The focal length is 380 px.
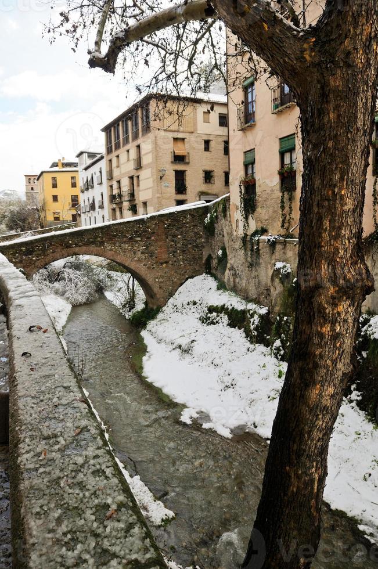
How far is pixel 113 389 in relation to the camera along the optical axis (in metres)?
10.9

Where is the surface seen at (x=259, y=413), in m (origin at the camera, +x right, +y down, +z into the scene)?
(1.65, 3.01, 8.78)

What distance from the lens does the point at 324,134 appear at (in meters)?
2.22

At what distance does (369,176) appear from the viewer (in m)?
8.45

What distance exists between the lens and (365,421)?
7.38 meters

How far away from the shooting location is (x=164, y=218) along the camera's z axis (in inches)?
635

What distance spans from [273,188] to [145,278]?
6844mm

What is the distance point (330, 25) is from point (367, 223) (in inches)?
282

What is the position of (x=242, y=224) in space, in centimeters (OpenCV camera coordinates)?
(193, -215, 1359)

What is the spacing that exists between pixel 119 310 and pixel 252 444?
12.2 m

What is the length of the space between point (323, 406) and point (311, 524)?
890mm

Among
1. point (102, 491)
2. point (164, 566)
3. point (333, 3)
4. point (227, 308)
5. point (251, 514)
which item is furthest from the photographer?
point (227, 308)

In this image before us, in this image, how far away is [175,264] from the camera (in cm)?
1675

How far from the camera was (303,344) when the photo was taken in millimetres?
2580

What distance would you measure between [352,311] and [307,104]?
1.33m

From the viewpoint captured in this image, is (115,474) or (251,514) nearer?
(115,474)

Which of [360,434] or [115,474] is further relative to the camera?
[360,434]

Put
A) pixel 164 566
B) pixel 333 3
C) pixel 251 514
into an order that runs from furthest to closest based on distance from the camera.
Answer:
pixel 251 514
pixel 333 3
pixel 164 566

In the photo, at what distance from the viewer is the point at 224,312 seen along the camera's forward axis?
43.5 ft

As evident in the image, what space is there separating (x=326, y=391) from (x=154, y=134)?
2307 cm

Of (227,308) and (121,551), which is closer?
(121,551)

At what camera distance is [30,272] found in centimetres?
1390

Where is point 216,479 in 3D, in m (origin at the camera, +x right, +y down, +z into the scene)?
(0.52, 3.64, 7.05)
